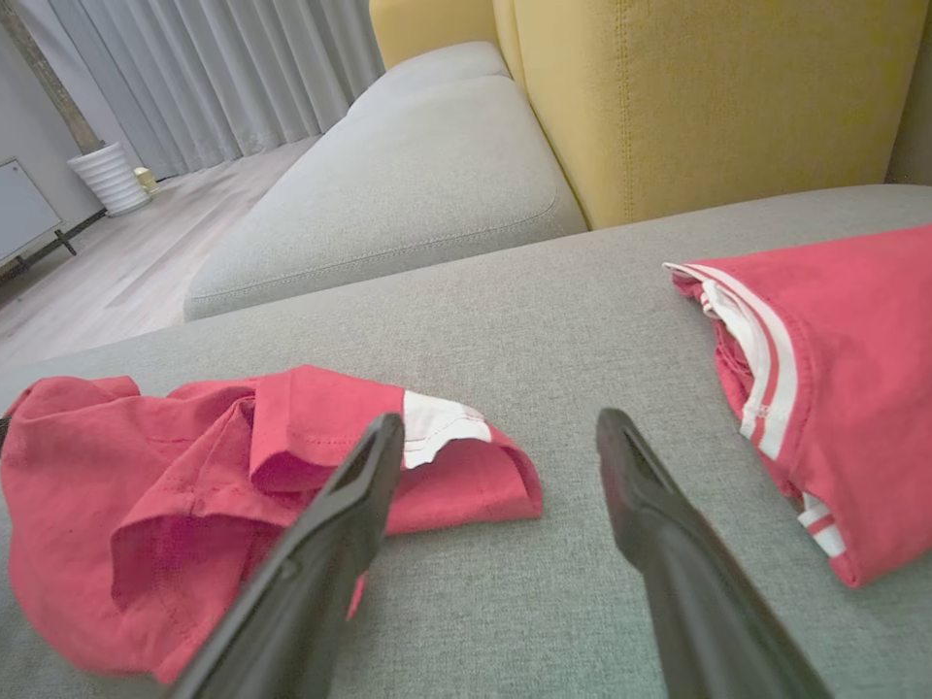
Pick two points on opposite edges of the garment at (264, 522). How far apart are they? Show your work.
True size ~ 20.9 cm
Endpoints: (11, 533), (541, 511)
Size in the image = sqrt((541 - 11)**2 + (533 - 511)**2) = 530 px
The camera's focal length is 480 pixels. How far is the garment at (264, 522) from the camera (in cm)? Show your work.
Depth = focal length * true size / size in the image = 480 * 20.9 / 530 = 18.9 cm
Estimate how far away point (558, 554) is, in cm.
19.1
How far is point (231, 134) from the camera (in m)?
3.459
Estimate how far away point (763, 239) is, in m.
0.342
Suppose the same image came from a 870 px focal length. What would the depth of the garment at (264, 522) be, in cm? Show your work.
Depth = focal length * true size / size in the image = 870 * 20.9 / 530 = 34.3 cm
